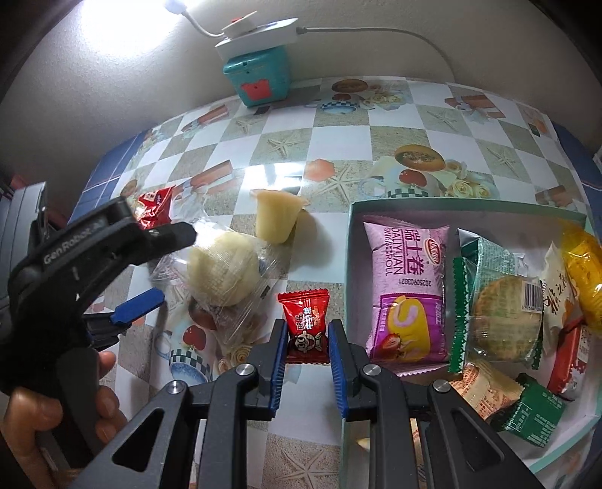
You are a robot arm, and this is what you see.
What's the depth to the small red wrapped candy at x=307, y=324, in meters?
Close to 0.12 meters.
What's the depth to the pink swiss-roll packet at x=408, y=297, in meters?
Close to 0.12 meters.
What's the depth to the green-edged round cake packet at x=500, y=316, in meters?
Close to 0.09 meters.
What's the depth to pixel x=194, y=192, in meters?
Close to 0.24 meters.
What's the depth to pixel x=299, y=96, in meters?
Close to 0.28 meters.
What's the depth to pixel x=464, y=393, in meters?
Close to 0.09 meters.
